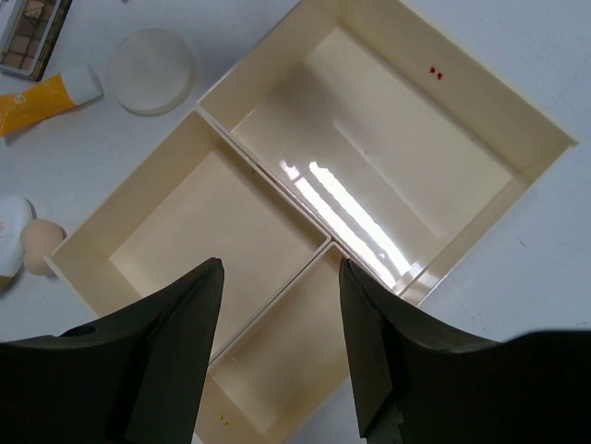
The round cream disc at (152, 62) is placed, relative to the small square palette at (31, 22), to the right in this shot.
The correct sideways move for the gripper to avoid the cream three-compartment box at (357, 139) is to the left.
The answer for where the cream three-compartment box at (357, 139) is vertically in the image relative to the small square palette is down.
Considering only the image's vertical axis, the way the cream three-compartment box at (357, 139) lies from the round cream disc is down.
